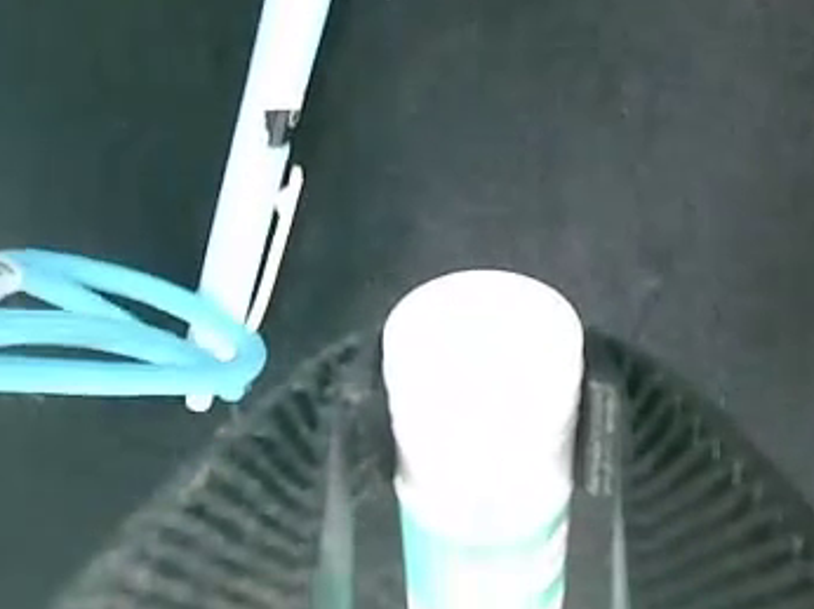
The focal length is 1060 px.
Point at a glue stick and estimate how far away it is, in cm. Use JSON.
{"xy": [481, 471], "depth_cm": 11.9}
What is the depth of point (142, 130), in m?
0.22
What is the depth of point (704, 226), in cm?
22.1
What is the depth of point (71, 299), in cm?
20.5
